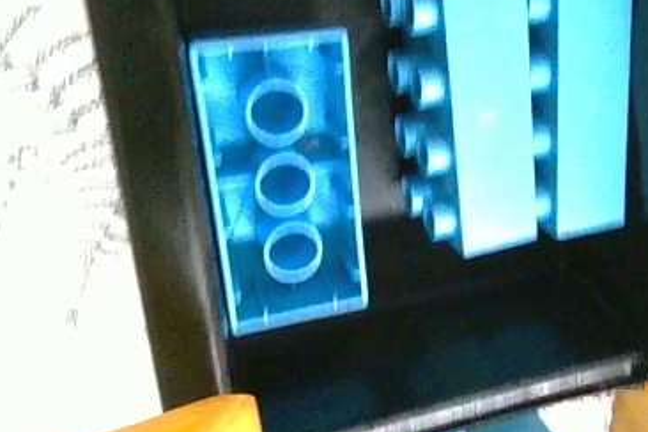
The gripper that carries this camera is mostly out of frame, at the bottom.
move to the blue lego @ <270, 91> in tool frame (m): left 0.034; up 0.024; forward 0.066
